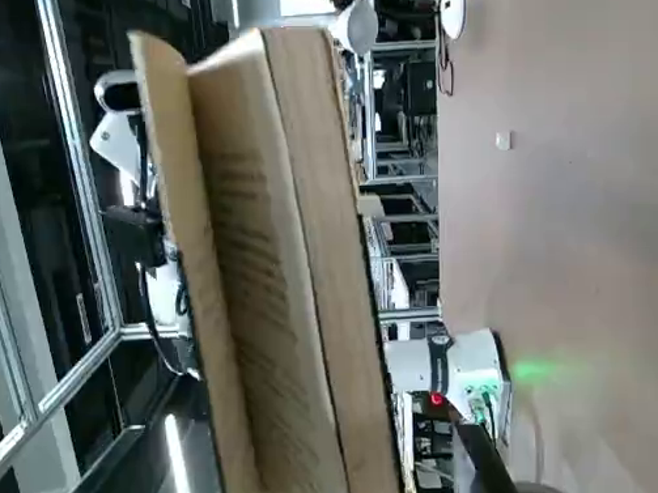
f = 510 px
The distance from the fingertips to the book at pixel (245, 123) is 3.7 inches.
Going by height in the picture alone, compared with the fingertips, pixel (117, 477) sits lower.
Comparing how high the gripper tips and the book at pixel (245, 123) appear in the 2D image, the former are lower.
